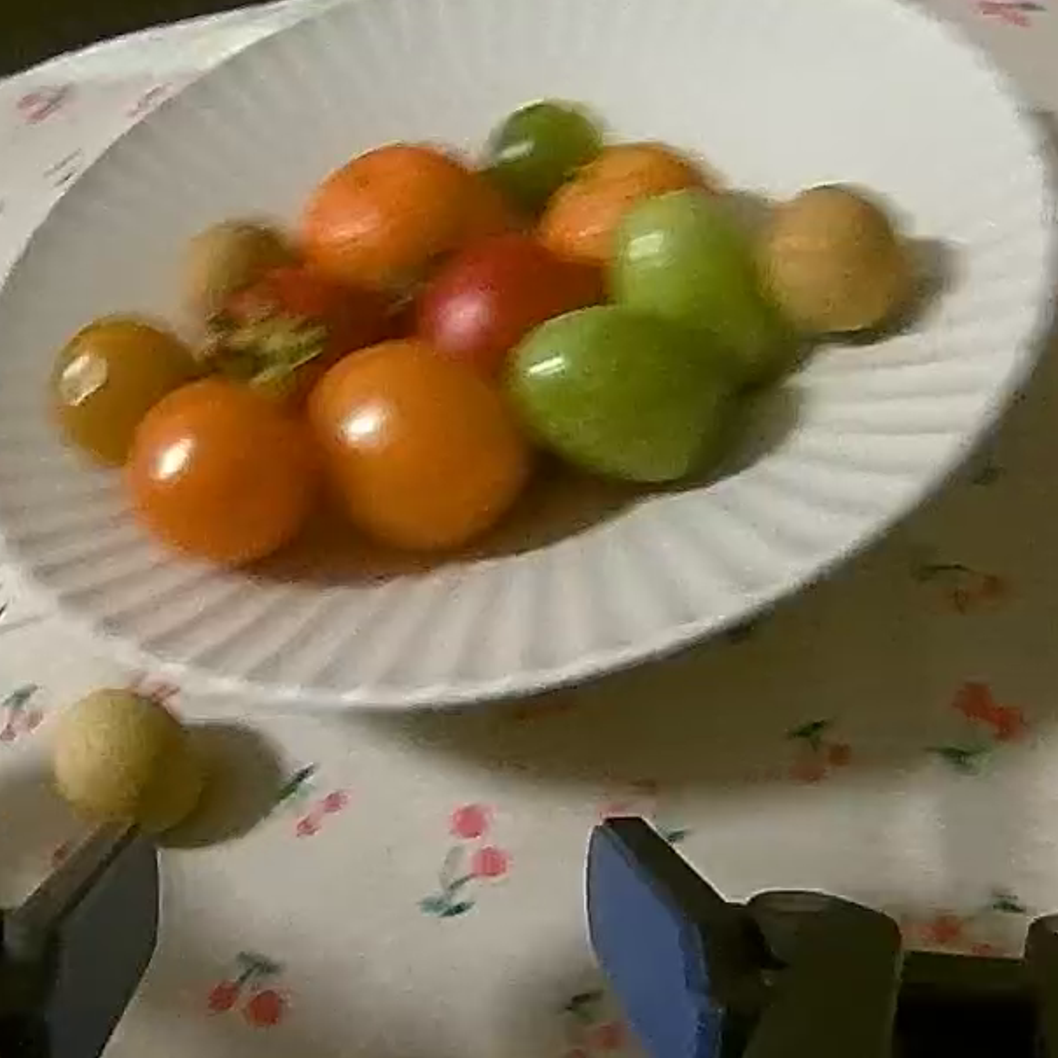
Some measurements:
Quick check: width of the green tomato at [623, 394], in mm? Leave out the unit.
35
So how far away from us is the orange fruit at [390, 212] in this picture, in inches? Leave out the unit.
9.6
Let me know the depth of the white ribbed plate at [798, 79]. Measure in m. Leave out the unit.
0.250
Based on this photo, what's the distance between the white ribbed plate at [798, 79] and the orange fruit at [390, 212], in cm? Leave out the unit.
9.2
